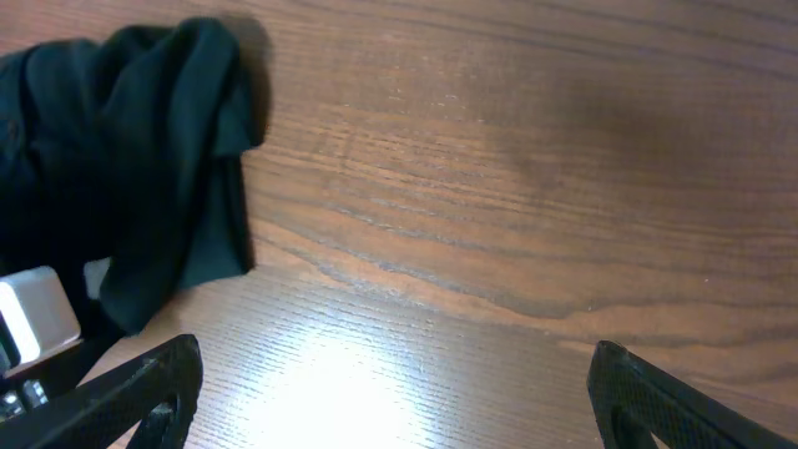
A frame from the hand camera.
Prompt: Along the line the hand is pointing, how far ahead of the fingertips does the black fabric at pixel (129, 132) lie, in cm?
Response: 22.5 cm.

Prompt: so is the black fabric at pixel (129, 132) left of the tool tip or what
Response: Yes.

